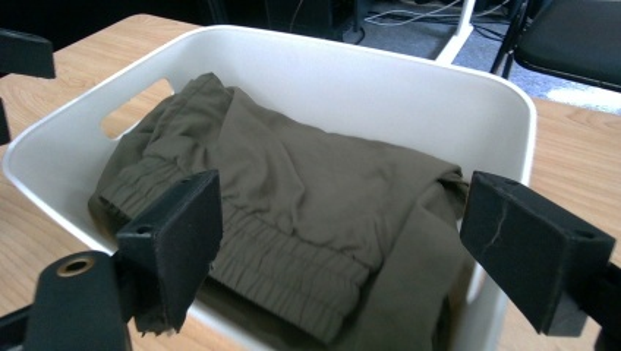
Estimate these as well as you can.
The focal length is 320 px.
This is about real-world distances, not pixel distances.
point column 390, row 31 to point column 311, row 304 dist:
186.3 cm
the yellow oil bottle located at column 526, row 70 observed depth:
not visible
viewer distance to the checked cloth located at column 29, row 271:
checked cloth not found
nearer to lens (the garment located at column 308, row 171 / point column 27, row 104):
the garment located at column 308, row 171
